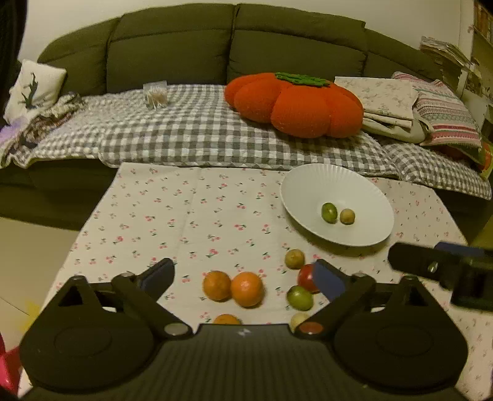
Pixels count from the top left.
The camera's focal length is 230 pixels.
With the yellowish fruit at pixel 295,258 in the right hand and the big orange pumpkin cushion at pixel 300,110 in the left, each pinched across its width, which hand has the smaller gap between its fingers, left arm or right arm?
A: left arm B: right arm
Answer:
B
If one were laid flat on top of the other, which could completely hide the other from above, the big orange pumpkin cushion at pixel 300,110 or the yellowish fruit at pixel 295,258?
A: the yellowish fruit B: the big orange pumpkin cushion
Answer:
B
